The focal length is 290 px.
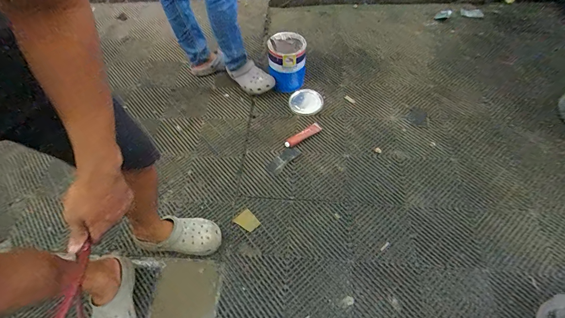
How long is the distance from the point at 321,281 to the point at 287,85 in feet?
2.75

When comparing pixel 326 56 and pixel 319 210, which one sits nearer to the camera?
pixel 319 210

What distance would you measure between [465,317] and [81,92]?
103.0cm

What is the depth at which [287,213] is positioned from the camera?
1.02 meters

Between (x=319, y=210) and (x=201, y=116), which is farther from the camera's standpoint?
(x=201, y=116)

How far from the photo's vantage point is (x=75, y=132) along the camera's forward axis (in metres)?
0.40

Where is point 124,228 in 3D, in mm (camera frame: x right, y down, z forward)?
(-547, 241, 986)

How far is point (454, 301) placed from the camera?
0.83m

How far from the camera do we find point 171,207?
1.05 m

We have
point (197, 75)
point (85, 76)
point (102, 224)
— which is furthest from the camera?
point (197, 75)

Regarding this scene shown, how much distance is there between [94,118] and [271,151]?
78.2 centimetres

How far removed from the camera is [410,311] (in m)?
0.82

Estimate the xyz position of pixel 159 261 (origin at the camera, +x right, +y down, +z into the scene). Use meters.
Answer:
(-0.408, 0.338, 0.946)

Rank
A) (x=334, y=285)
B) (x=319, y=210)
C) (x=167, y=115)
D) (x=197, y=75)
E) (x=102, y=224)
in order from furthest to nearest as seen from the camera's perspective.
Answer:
1. (x=197, y=75)
2. (x=167, y=115)
3. (x=319, y=210)
4. (x=334, y=285)
5. (x=102, y=224)

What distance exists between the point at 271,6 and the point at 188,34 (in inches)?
23.38

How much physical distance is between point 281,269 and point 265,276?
52 millimetres

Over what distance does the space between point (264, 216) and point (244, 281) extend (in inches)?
8.53

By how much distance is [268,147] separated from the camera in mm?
1168

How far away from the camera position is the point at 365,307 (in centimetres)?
84.4

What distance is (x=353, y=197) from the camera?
103.2 cm

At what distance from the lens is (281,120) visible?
4.104 ft

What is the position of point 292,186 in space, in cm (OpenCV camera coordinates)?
(3.8, 10.2, 106.9)

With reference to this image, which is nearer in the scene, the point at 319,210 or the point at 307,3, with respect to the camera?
the point at 319,210
